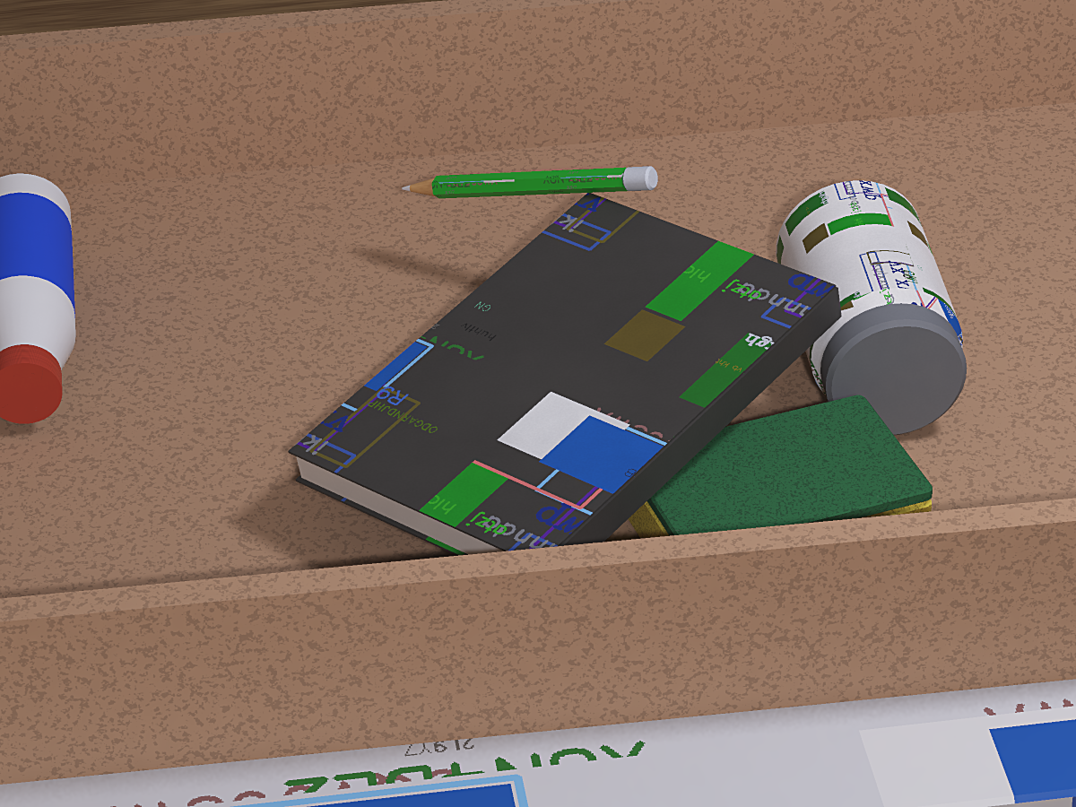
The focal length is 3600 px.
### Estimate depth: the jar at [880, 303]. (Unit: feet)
Approximately 4.6 ft.

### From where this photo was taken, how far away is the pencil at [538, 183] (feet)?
Around 4.9 ft.

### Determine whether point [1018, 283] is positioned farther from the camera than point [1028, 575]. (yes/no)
Yes

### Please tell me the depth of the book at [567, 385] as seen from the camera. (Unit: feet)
Its depth is about 4.6 ft.

